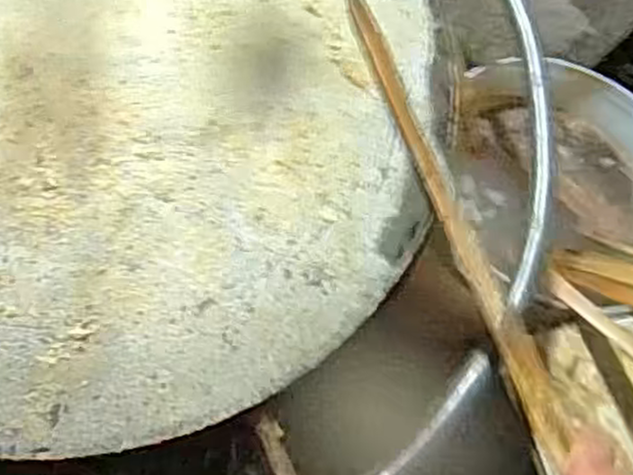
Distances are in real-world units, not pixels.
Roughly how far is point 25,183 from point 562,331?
51.9 cm

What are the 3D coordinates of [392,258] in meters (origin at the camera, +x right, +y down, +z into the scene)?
(0.049, 0.012, 0.530)

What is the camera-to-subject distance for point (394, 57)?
0.58 metres

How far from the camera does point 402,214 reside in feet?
1.78

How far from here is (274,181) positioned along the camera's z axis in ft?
1.72

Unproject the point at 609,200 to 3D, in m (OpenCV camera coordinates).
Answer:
(0.318, -0.050, 0.885)

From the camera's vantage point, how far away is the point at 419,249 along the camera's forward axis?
541mm

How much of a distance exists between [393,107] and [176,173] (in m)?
0.18

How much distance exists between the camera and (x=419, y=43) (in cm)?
59.3

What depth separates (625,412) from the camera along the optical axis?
2.424 ft

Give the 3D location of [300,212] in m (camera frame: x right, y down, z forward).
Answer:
(-0.015, -0.020, 0.521)

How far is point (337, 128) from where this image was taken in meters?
0.55

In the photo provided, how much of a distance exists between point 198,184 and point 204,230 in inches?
1.40

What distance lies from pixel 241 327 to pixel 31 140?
20.6cm

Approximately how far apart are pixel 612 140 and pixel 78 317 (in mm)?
669

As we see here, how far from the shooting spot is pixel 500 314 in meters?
0.52

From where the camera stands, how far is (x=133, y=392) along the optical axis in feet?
1.50
